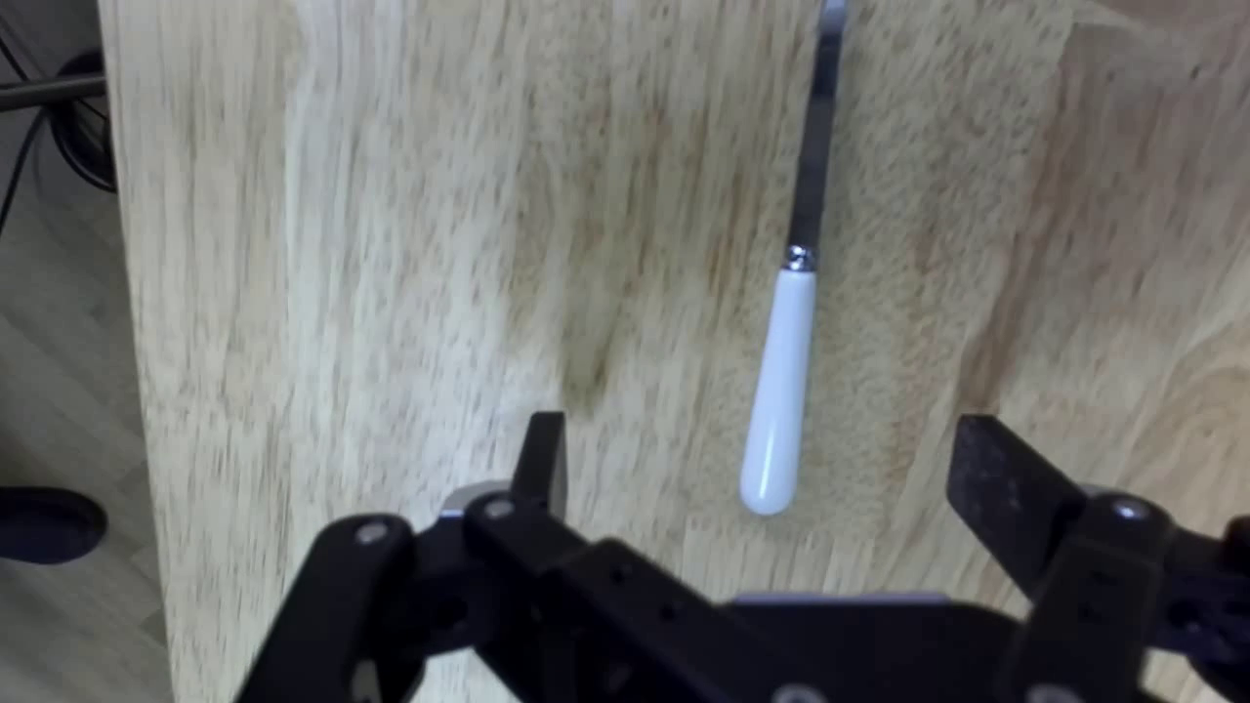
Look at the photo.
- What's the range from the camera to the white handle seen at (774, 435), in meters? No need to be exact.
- ~0.17 m
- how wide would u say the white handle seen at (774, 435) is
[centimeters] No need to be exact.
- ~1 cm
